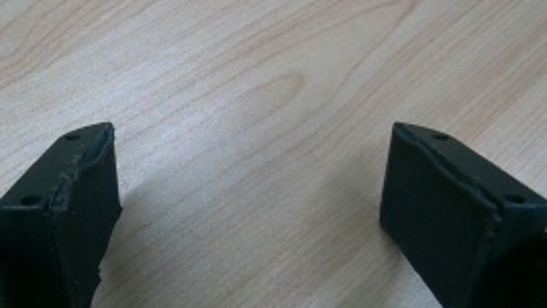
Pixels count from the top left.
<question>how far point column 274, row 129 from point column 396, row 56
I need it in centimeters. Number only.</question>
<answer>4.5</answer>
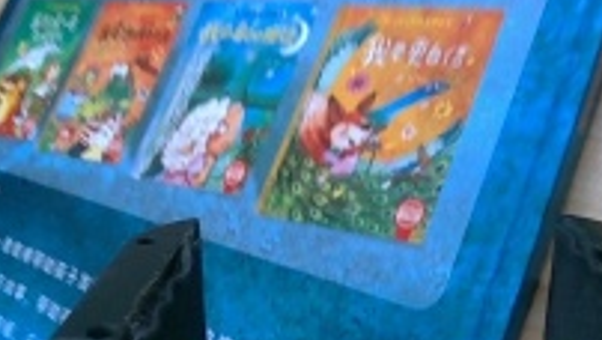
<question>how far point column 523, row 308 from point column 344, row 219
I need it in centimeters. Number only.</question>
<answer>5.1</answer>
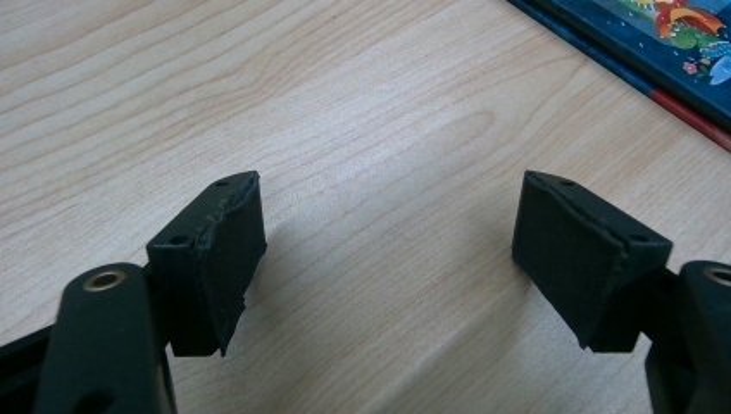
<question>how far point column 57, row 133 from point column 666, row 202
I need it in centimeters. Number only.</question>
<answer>19.4</answer>
